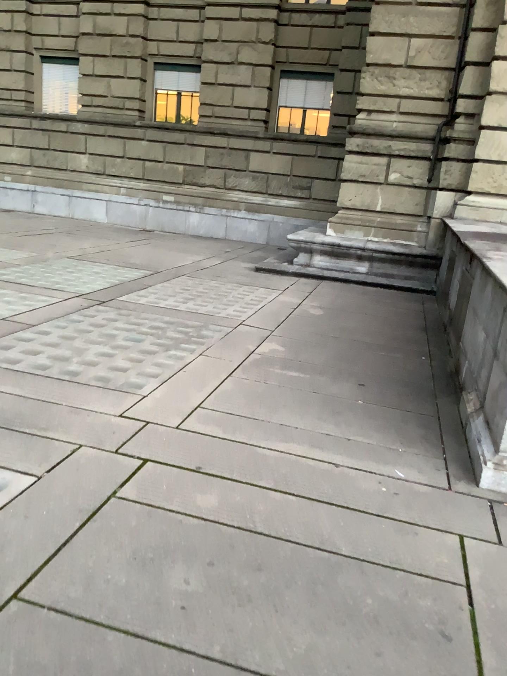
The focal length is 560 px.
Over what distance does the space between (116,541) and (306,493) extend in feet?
3.43

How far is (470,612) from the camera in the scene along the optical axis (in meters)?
2.24

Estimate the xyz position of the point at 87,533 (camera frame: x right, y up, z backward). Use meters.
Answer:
(-0.73, -0.89, -2.47)

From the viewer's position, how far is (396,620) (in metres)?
2.17

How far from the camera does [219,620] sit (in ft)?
6.82

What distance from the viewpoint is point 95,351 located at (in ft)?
15.9

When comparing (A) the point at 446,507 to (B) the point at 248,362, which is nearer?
(A) the point at 446,507

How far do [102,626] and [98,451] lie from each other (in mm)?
1295

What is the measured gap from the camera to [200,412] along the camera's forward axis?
3.88 metres

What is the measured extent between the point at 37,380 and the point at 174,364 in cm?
111

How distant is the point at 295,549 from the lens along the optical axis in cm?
254

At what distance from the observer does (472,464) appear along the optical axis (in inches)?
138

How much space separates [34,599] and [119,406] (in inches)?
70.4

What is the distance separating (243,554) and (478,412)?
7.94 ft

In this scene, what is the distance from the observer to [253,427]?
12.2 feet

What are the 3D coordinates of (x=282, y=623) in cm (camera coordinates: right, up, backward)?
(11, -110, -210)

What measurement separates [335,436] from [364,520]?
958 mm

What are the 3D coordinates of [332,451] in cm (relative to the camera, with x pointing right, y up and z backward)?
(50, -76, -351)

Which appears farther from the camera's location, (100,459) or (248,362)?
(248,362)

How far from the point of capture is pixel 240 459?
10.8ft
